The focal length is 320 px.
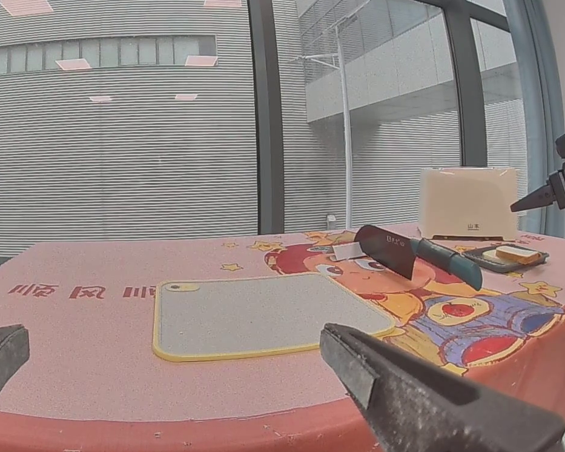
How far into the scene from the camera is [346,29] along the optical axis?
1.645m

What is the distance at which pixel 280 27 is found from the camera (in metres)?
1.486

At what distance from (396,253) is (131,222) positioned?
1.248m

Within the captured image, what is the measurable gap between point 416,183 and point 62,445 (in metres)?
2.110

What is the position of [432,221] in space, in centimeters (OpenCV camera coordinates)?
(35.8, -0.3, 77.4)

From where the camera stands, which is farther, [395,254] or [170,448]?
[395,254]

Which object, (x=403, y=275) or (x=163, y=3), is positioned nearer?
(x=403, y=275)

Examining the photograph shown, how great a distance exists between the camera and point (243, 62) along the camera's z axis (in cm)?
147.5

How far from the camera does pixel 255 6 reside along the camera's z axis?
4.429ft

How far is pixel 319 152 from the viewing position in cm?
167.5

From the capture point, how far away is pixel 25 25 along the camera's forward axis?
0.994 m

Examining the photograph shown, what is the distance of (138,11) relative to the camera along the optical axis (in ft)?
3.997

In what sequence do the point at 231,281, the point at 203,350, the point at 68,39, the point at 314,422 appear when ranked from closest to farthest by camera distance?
the point at 314,422, the point at 203,350, the point at 231,281, the point at 68,39

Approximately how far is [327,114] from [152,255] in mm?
1336

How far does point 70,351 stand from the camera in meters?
0.250

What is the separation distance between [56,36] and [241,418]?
1.699m

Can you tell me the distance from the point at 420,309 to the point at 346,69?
1.590 metres

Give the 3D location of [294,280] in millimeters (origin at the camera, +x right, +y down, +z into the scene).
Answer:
(19, 83, 503)

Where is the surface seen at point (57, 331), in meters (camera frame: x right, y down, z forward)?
(-0.228, 0.125, 0.277)

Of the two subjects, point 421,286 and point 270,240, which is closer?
point 421,286

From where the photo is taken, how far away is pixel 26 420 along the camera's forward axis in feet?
0.515

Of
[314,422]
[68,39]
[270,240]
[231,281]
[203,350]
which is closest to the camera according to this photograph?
[314,422]

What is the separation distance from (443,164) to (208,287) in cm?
201.3
